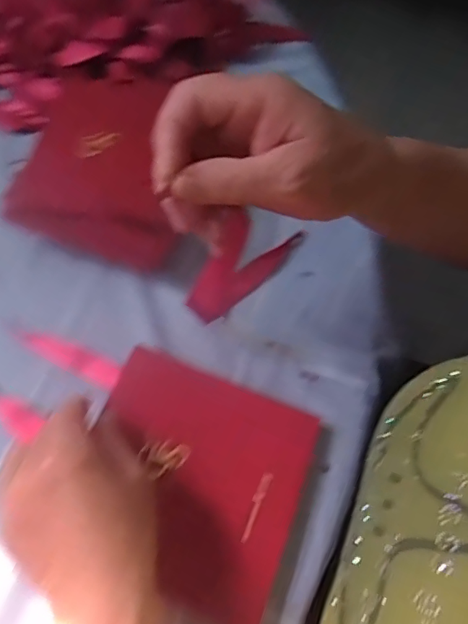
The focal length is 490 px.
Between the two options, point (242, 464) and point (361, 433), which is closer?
point (242, 464)

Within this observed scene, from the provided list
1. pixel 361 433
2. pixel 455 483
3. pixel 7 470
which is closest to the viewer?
pixel 7 470

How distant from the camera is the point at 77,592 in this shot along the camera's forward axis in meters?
0.209

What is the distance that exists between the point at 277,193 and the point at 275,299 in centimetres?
17.0

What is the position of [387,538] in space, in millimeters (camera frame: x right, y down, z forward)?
(84, 127, 285)

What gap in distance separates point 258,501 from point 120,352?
14.4 cm

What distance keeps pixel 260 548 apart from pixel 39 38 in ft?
1.785

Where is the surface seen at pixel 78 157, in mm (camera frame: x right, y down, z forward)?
(-128, -126, 388)

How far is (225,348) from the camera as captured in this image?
37.4 cm

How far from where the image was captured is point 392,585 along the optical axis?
0.875ft

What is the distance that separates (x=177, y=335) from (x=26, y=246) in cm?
15.4

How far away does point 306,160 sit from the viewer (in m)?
0.235

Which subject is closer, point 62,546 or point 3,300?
point 62,546

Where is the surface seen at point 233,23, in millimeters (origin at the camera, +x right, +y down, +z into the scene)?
(-4, -334, 577)

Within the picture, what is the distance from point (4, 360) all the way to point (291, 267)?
9.60 inches

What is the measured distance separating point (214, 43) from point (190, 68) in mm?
35

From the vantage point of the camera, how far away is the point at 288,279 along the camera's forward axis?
41.6 cm

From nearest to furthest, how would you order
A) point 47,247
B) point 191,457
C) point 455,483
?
point 455,483
point 191,457
point 47,247

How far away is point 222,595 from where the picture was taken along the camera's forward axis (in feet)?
0.928

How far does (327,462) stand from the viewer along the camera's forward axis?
34.2cm

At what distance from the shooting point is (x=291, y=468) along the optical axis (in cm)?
32.0

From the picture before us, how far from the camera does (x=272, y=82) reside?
0.768 ft

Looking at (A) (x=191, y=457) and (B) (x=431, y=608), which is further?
(A) (x=191, y=457)
